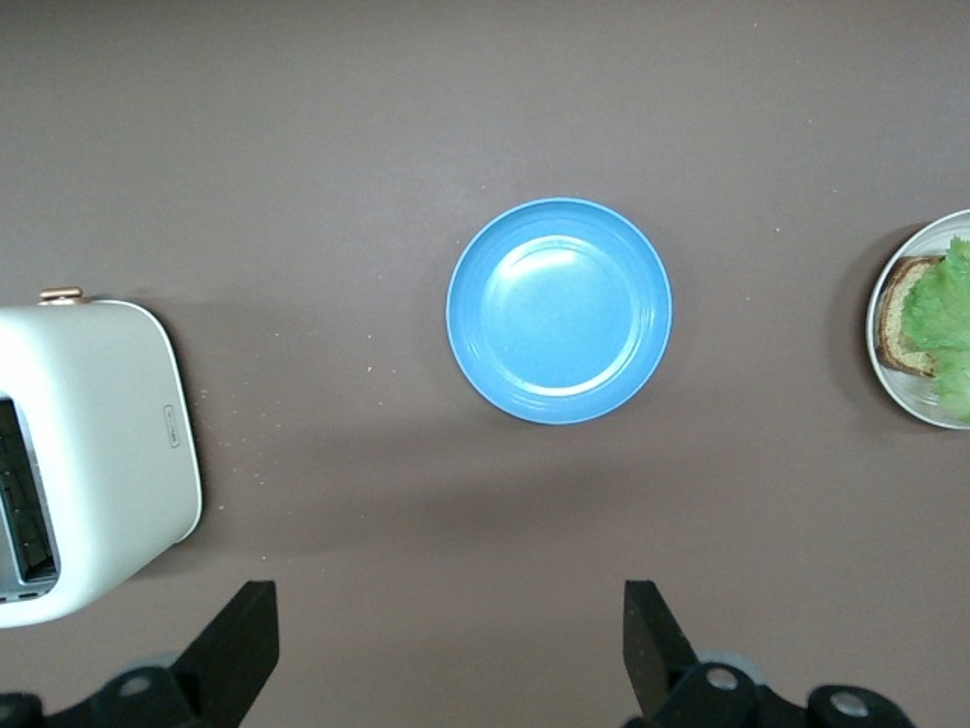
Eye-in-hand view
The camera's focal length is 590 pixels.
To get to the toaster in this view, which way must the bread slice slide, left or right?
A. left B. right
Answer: A.
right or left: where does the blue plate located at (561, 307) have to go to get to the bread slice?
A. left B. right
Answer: B.
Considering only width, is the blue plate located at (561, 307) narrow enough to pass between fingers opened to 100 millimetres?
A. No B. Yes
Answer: A.
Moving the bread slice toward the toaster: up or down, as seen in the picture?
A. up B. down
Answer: B.
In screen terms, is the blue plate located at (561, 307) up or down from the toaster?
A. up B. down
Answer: A.
